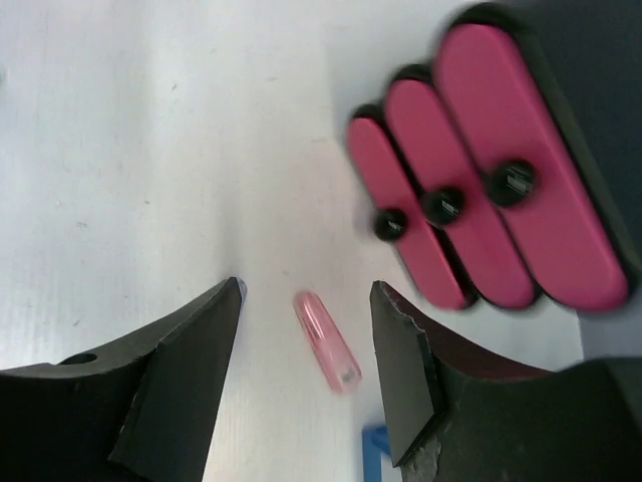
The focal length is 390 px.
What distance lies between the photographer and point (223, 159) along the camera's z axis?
0.32 metres

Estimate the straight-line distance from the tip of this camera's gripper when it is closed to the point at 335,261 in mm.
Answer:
191

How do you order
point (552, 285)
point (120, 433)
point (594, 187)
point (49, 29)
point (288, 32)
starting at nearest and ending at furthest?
point (120, 433), point (594, 187), point (552, 285), point (49, 29), point (288, 32)

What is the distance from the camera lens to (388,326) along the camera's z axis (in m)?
0.12

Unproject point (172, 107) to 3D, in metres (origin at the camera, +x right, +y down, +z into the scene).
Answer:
(-0.116, -0.108, 0.305)

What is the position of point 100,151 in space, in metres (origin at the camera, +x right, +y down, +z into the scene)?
(-0.159, -0.069, 0.281)

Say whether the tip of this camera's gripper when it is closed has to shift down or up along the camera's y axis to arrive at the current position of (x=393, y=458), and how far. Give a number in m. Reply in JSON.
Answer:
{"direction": "down", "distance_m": 0.046}

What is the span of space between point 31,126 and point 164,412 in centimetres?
27.5

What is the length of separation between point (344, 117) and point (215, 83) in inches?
4.62

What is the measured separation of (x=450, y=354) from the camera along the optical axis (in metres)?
0.08

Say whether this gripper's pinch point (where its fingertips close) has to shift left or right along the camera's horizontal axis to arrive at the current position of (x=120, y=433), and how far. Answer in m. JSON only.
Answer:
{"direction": "left", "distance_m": 0.027}

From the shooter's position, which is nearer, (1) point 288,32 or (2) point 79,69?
(2) point 79,69

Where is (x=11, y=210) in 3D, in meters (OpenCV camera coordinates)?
(-0.203, -0.024, 0.255)

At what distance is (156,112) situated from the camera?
0.30m

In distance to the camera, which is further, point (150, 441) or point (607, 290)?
point (607, 290)

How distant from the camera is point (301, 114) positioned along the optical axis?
346 millimetres

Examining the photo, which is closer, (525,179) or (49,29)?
(525,179)

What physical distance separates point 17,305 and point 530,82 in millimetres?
330

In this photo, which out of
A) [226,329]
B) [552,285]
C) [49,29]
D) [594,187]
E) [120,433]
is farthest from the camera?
[49,29]

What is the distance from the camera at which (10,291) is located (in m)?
0.25

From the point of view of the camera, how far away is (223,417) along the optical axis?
28.7cm

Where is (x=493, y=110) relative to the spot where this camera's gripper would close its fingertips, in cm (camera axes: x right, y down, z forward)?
(10.3, -9.3, 6.9)

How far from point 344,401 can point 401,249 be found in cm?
13.7

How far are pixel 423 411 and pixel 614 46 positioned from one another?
25.8 cm

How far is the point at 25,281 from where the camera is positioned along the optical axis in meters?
0.25

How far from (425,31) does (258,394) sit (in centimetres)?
39.4

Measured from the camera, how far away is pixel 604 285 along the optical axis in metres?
0.21
